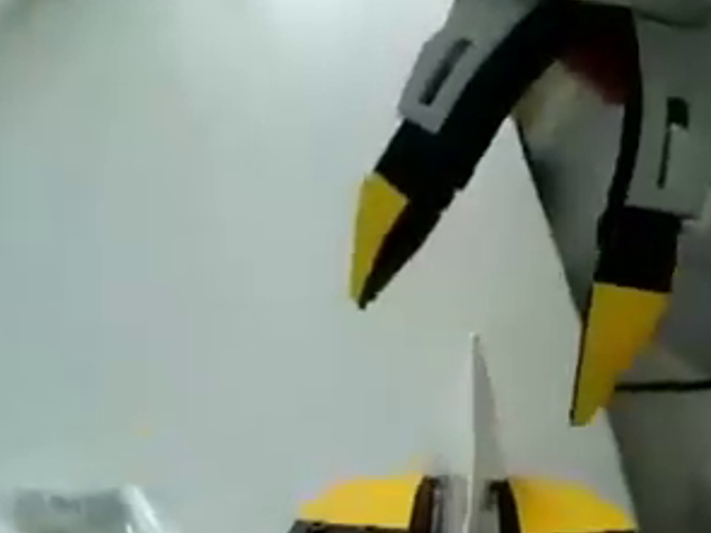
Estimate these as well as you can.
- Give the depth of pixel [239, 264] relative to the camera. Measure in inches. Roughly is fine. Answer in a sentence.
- I'd say 13 in.
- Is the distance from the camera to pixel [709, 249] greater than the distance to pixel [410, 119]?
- Yes
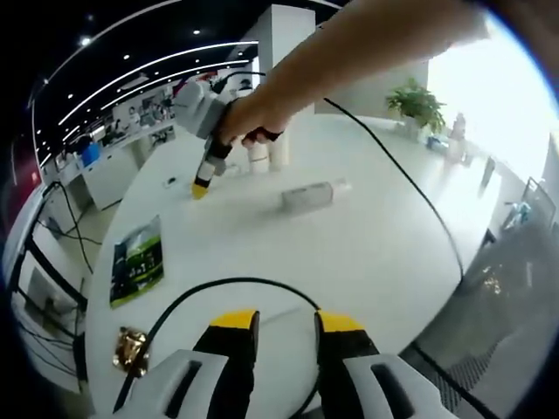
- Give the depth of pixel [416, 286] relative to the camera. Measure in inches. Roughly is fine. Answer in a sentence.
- I'd say 7 in.
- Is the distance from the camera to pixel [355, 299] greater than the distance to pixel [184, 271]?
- No
